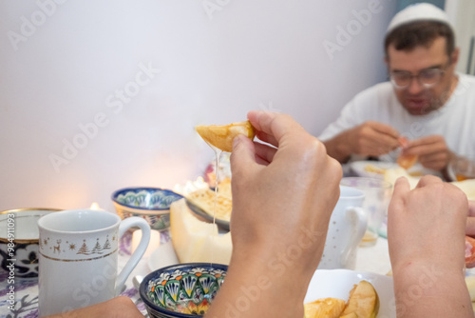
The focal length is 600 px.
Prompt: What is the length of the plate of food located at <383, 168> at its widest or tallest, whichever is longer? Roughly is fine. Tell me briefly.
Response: I'd say 22 cm.

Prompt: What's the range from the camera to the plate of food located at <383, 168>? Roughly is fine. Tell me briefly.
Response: Roughly 160 cm.

